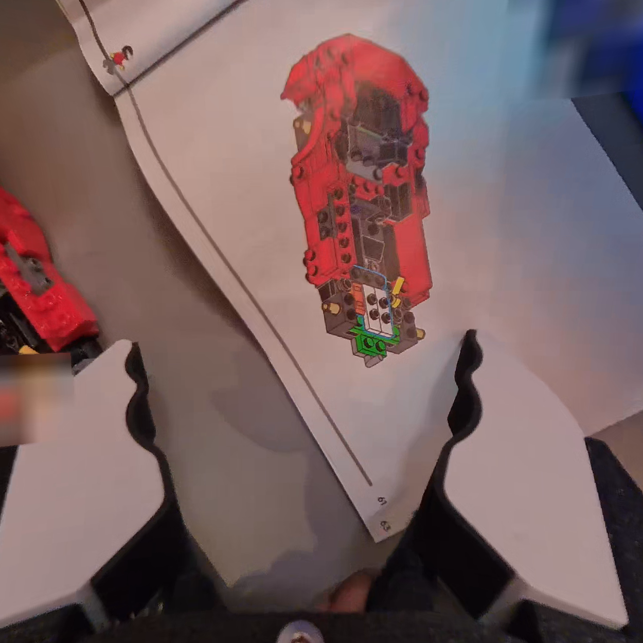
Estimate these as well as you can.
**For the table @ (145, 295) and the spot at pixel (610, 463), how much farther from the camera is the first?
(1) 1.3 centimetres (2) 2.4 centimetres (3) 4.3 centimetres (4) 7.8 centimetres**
(4) 7.8 centimetres

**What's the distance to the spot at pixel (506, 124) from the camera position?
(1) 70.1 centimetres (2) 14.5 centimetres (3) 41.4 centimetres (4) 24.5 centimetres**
(2) 14.5 centimetres

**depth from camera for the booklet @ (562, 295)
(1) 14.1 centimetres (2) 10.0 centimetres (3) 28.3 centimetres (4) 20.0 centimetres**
(1) 14.1 centimetres

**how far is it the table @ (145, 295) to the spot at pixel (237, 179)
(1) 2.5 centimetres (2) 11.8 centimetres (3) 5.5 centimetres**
(3) 5.5 centimetres

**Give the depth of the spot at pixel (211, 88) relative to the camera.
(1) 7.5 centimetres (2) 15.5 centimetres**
(2) 15.5 centimetres

